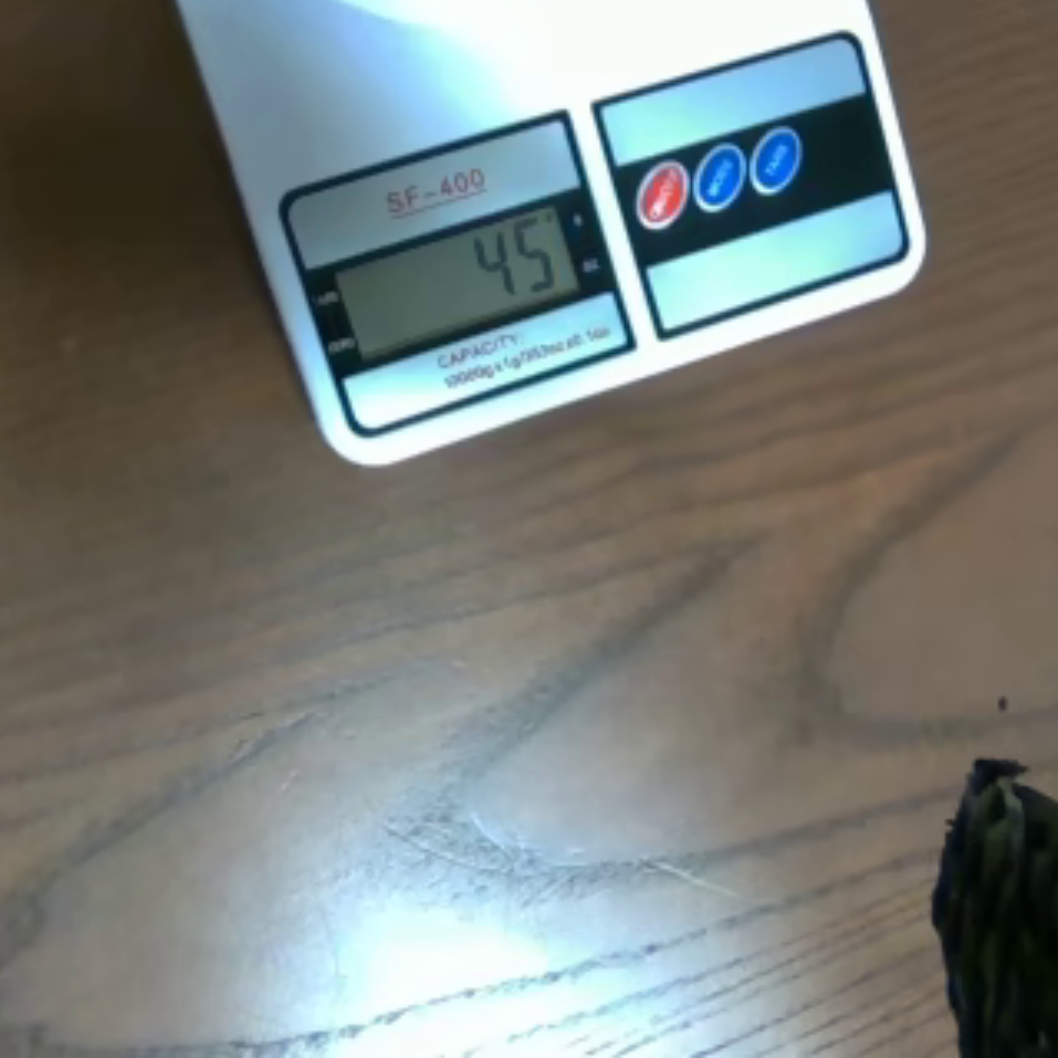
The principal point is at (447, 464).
Determine the 3D coordinates of the display in the camera frame, defined as x right, y up, z backward, and express them in centimetres.
(0.8, 4.1, -23.8)
